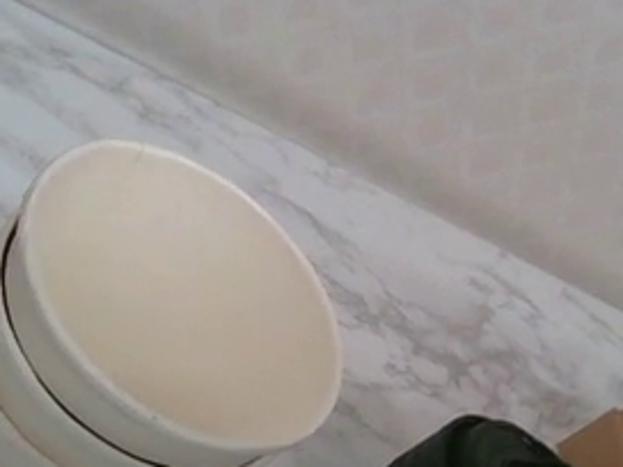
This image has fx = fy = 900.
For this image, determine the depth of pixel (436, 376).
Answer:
62.0 cm.
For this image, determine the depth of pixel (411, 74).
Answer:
69.9 cm.
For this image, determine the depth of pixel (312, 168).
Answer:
69.4 cm.
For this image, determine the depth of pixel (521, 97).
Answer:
72.7 cm.
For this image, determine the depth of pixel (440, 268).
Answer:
72.4 cm.
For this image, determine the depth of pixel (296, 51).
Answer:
67.6 cm.
